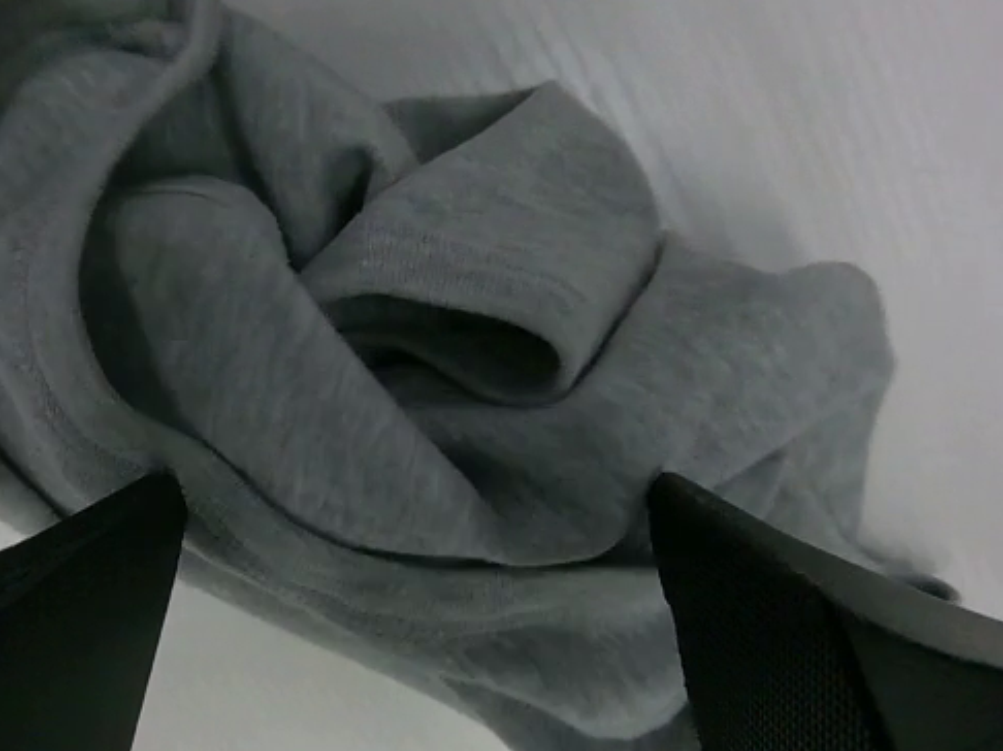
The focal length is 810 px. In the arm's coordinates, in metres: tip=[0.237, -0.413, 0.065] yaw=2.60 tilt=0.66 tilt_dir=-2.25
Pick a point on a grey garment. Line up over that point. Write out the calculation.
Grey garment: at (69, 225)
Spot straight below the gripper: (407, 494)
Offset right in the image ~ -0.053 m
Offset up in the image ~ 0.049 m
Image right, in the arm's axes = (cos(yaw), sin(yaw)) = (cos(2.60), sin(2.60)) = (-0.857, 0.516)
Image up, in the arm's axes = (-sin(yaw), cos(yaw)) = (-0.516, -0.857)
Move = offset right * image right + offset up * image up = -0.053 * (-0.857, 0.516) + 0.049 * (-0.516, -0.857) = (0.020, -0.069) m
New position = tip + move = (0.237, -0.413) + (0.020, -0.069) = (0.257, -0.482) m
Length of the move = sqrt(0.020**2 + (-0.069)**2) = 0.072 m
Already lined up (within 0.02 m)? 0.072 >= 0.02, so no
